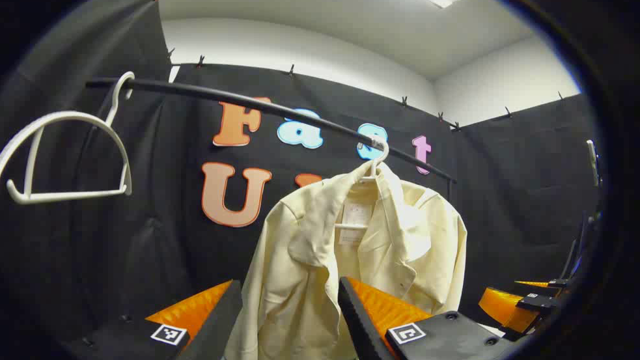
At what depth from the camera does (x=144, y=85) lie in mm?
177

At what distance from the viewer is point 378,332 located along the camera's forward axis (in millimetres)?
69

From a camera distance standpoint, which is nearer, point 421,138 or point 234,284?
point 234,284

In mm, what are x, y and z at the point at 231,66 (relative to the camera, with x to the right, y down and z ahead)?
(-487, -767, 973)

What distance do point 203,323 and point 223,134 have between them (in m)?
0.963

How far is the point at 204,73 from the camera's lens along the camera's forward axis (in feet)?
3.024

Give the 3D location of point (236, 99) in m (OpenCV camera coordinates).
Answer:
(-0.104, -0.121, 0.236)

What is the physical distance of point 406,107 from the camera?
3.921 feet

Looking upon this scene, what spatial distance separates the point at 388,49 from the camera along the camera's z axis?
154.9 cm

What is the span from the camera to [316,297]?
32.4 centimetres

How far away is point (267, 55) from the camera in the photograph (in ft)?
3.892

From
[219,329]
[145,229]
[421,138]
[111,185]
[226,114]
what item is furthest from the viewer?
[421,138]

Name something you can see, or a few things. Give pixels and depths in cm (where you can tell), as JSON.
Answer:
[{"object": "rail", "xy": [242, 99], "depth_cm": 24.1}, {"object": "empty hanger", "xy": [59, 158]}, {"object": "shirt", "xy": [359, 256], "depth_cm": 34.0}]

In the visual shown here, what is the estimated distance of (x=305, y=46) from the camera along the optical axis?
1.272 metres

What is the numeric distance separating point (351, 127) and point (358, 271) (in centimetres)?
88.1

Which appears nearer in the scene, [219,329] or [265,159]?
[219,329]

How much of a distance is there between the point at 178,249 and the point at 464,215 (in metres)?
1.497

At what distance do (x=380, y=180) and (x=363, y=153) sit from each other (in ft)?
2.304
